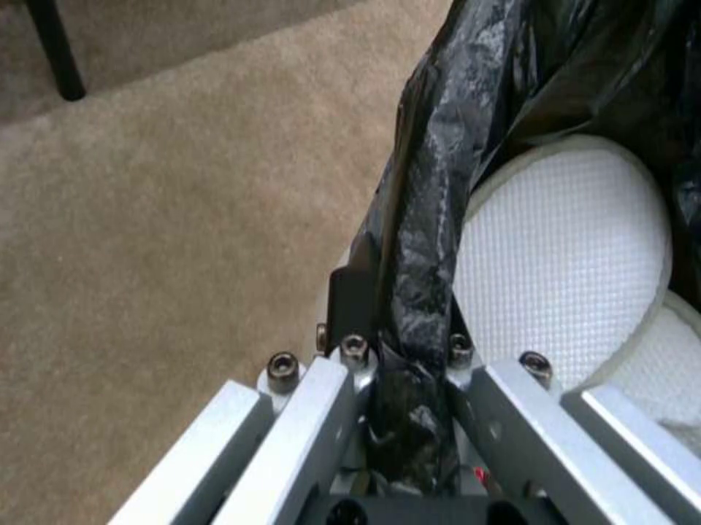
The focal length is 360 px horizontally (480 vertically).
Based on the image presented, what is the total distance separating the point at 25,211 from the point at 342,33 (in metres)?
0.509

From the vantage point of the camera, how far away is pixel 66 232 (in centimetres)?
39.2

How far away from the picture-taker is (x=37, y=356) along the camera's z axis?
0.350 metres

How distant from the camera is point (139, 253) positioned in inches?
16.27

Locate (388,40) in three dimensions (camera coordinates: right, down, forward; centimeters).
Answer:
(7.4, -32.0, 70.0)

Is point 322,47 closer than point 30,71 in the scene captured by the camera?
No

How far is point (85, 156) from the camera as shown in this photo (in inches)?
16.68

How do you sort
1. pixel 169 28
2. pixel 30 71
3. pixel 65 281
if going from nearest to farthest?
1. pixel 65 281
2. pixel 30 71
3. pixel 169 28

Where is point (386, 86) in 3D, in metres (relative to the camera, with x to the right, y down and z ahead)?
(0.067, -0.237, 0.658)

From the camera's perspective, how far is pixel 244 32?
571mm

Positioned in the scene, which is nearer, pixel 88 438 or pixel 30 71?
pixel 88 438

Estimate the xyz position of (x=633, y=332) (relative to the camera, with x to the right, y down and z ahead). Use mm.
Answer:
(154, 30, 193)

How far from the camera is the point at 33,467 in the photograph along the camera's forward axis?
0.325 metres

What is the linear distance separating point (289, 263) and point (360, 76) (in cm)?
31.2

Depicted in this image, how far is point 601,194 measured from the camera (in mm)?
190

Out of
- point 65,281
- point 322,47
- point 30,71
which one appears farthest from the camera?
point 322,47

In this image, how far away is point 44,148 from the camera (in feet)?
1.346

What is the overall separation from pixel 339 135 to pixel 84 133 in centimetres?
34.0

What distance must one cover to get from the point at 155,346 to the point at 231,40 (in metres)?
0.367

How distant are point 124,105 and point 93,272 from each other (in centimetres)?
17.5

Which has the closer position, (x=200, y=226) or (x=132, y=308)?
(x=132, y=308)

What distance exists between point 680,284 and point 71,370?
495 millimetres

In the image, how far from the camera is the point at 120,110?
456mm
